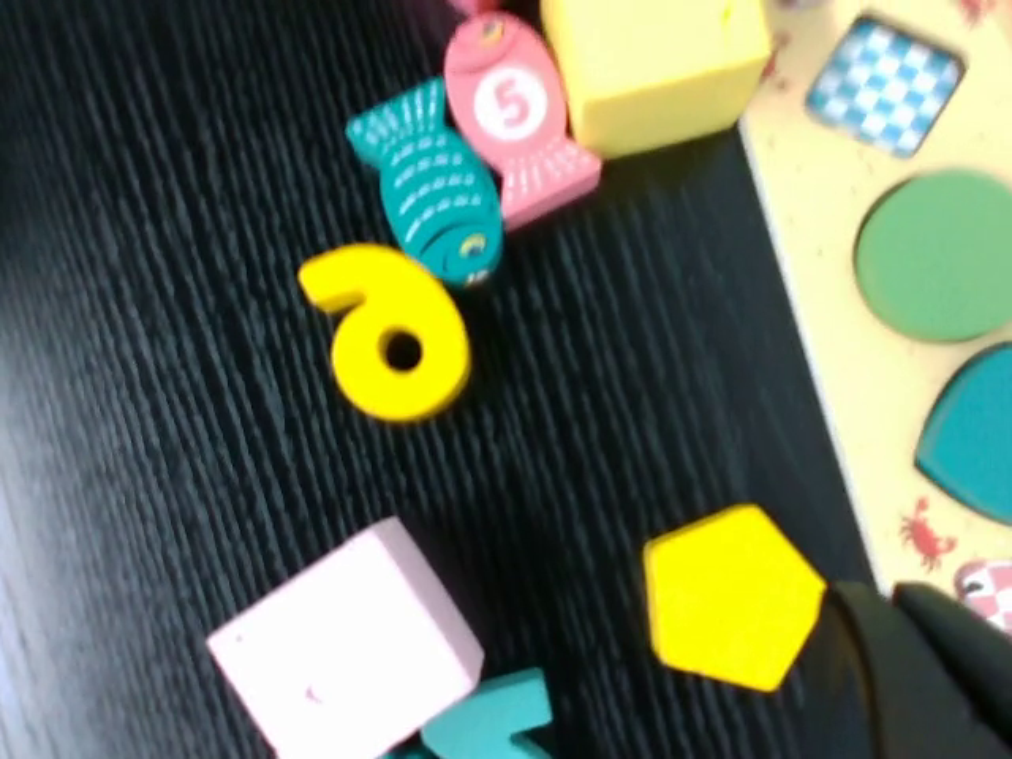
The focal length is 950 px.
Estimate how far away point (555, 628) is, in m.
0.192
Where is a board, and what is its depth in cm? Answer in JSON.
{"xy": [879, 378], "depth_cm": 18.5}
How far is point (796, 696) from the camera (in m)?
0.187
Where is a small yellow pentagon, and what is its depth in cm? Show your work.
Location: (732, 592)
Opposite edges: (707, 675), (751, 505)
Span in pixels = √((751 − 707)² + (675 − 505)²) = 176 px
True span ≈ 3.4 cm
Distance from the camera = focal length × true span / span in pixels = 950 × 3.4 / 176 = 18.4 cm
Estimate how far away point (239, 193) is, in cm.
20.3
